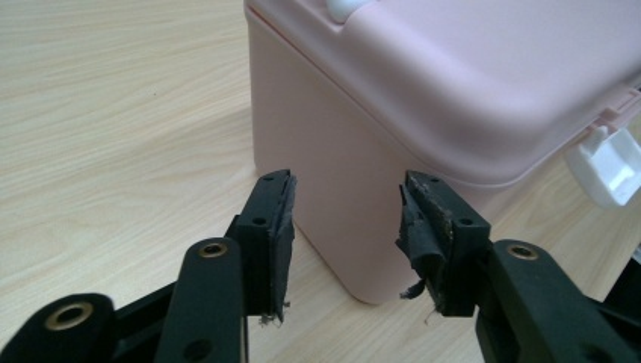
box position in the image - column 422, row 83
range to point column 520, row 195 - 27.9 cm
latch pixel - column 610, row 162
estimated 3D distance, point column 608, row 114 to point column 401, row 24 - 10.7 cm
